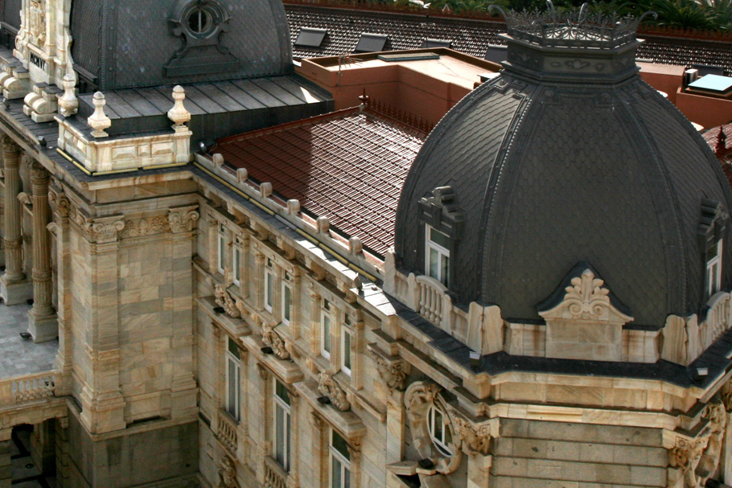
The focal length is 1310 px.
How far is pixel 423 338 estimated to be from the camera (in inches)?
998

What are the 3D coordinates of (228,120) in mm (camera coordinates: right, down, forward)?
(-4036, -3647, 38498)

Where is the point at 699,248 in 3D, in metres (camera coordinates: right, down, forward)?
(6.07, 0.05, 25.11)

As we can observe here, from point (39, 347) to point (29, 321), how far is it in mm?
1840

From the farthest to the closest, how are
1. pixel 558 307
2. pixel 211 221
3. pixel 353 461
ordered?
pixel 211 221 → pixel 353 461 → pixel 558 307

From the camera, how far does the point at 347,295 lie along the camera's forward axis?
28.8 metres

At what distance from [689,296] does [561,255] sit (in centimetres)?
247

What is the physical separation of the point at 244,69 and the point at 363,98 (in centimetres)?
387

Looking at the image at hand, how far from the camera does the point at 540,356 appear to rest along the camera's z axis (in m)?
24.6

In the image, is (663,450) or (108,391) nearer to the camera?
(663,450)

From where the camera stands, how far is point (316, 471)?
32.4 m

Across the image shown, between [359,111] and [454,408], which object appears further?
[359,111]

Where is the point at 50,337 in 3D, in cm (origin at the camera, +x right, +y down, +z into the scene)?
(-1024, 306, 4222)

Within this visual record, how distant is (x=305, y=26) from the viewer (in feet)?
217

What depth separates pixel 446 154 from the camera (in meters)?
26.6

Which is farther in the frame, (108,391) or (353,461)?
(108,391)

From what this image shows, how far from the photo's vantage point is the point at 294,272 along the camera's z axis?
32.1 m

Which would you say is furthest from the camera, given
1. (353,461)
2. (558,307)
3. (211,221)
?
(211,221)

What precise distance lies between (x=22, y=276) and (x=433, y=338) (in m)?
24.2

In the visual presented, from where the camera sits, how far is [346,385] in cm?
3021

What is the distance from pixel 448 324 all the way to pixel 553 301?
203cm

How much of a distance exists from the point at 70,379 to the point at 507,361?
19.2 metres

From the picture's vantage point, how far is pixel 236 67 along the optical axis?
4058 cm
